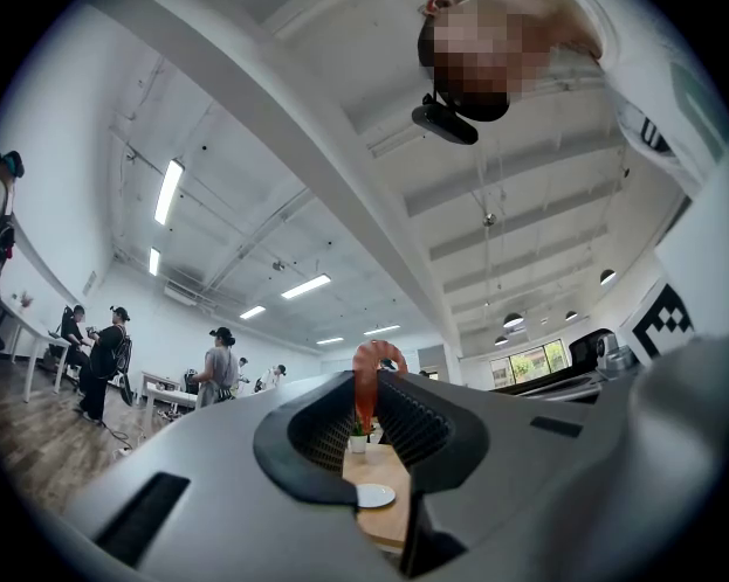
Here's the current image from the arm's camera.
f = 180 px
Could you check which is nearer to the camera, the point at (372, 291) or the point at (489, 159)?
the point at (489, 159)
is the small potted plant at (358, 436) further away than 0.37 m from cam
Write 1 for yes and 0 for no.
1
Where along the depth axis is the point at (396, 334), counting from the camera? Answer in metres.
roughly 6.40 m
Please tell me whether the point at (418, 327) or the point at (258, 157) is farther from the camera.
the point at (418, 327)
Estimate depth: the point at (261, 292). Answer in metres.
roughly 4.73 m
What's the as-the-crow-flies distance from the point at (261, 292) to the small potted plant at (358, 436)? Answer in metres.
roughly 4.95 m
